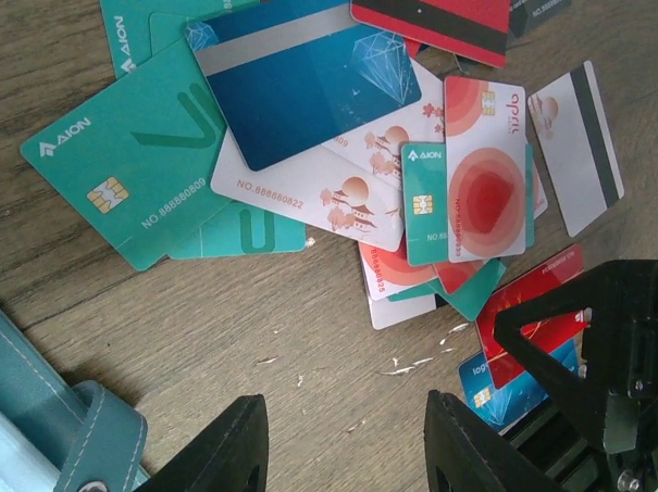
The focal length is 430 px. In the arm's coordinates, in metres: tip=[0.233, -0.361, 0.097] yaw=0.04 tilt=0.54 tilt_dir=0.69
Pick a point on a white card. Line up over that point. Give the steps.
White card: pixel (317, 189)
Where the gripper would land: (253, 327)
Error right in the picture ≈ 0.027 m
Error up in the picture ≈ 0.056 m
Picture right, in the arm's axes = (cos(yaw), sin(yaw)) = (cos(0.04), sin(0.04)) = (0.999, 0.040)
Picture up, in the arm's axes = (-sin(yaw), cos(yaw)) = (-0.040, 0.999)
Move = error right × picture right + error up × picture up = 0.027 × (0.999, 0.040) + 0.056 × (-0.040, 0.999) = (0.025, 0.057) m
Goal = tip + move = (0.233, -0.361) + (0.025, 0.057) = (0.258, -0.304) m
Length of the move = √(0.025² + 0.057²) = 0.062 m
Lined up before the move (within 0.02 m)? 0.062 ≥ 0.02, so no
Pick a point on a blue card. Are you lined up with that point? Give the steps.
Blue card: pixel (298, 75)
Where the gripper would land: (253, 327)
Error right in the picture ≈ 0.019 m
Error up in the picture ≈ 0.099 m
Picture right, in the arm's axes = (cos(yaw), sin(yaw)) = (cos(0.04), sin(0.04)) = (0.999, 0.040)
Picture up, in the arm's axes = (-sin(yaw), cos(yaw)) = (-0.040, 0.999)
Move = error right × picture right + error up × picture up = 0.019 × (0.999, 0.040) + 0.099 × (-0.040, 0.999) = (0.015, 0.100) m
Goal = tip + move = (0.233, -0.361) + (0.015, 0.100) = (0.248, -0.261) m
Length of the move = √(0.015² + 0.100²) = 0.101 m
Lined up (within 0.02 m)? 0.101 ≥ 0.02, so no
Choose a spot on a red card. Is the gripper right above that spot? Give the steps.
Red card: pixel (549, 333)
Where the gripper would land: (253, 327)
Error right in the picture ≈ 0.174 m
Error up in the picture ≈ -0.026 m
Picture right, in the arm's axes = (cos(yaw), sin(yaw)) = (cos(0.04), sin(0.04)) = (0.999, 0.040)
Picture up, in the arm's axes = (-sin(yaw), cos(yaw)) = (-0.040, 0.999)
Move = error right × picture right + error up × picture up = 0.174 × (0.999, 0.040) + (-0.026) × (-0.040, 0.999) = (0.175, -0.019) m
Goal = tip + move = (0.233, -0.361) + (0.175, -0.019) = (0.408, -0.380) m
Length of the move = √(0.175² + (-0.019)²) = 0.176 m
Lined up (within 0.02 m)? 0.176 ≥ 0.02, so no
